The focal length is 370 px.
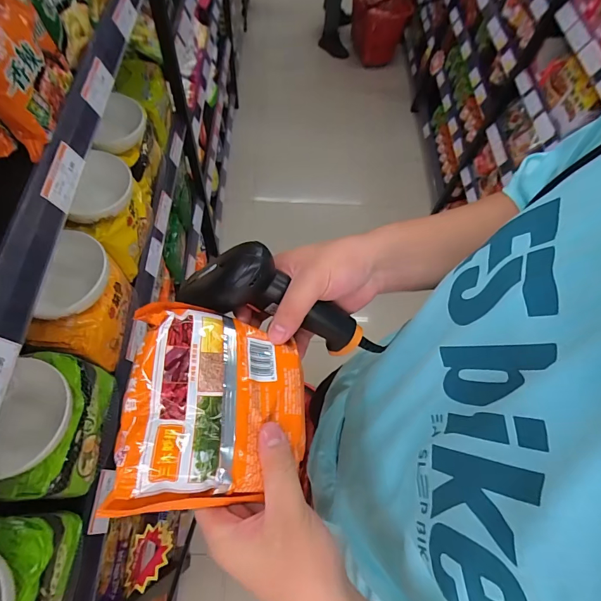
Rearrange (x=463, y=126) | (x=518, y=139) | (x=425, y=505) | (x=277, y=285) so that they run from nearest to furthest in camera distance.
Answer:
(x=425, y=505), (x=277, y=285), (x=518, y=139), (x=463, y=126)

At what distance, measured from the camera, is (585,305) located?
20.7 centimetres

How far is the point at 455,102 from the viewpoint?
1.86m

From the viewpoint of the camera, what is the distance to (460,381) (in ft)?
0.89

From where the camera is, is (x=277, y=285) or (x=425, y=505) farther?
(x=277, y=285)

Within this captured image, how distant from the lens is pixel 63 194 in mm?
474

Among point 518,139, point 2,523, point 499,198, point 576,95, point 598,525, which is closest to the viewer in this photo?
point 598,525

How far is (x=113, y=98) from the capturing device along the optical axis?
78.8 centimetres

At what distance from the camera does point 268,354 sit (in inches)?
11.89

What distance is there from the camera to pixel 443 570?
0.23m

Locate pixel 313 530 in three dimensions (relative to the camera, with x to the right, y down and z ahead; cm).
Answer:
(0.8, 15.4, 24.4)

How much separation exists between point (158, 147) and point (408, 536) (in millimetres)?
991

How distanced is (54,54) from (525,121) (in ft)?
4.75

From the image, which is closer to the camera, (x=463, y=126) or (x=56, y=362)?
(x=56, y=362)

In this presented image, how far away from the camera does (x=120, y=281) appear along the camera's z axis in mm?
683

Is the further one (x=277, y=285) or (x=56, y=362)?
(x=56, y=362)

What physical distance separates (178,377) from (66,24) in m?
0.58

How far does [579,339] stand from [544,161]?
0.867ft

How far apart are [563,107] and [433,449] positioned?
1.28 metres

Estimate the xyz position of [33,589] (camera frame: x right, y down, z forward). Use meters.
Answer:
(-0.328, 0.355, 0.431)

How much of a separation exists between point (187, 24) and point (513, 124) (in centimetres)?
119.4

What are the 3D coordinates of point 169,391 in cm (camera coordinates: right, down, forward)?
(-9.4, 6.5, 25.7)

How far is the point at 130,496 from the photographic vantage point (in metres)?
0.22
